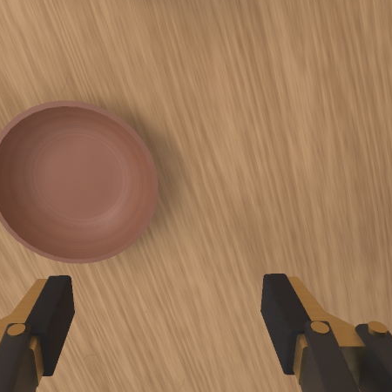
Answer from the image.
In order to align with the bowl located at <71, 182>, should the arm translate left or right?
It's left for the bowl located at <71, 182>.
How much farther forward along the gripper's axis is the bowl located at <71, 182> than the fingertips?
10.6 centimeters from the fingertips.
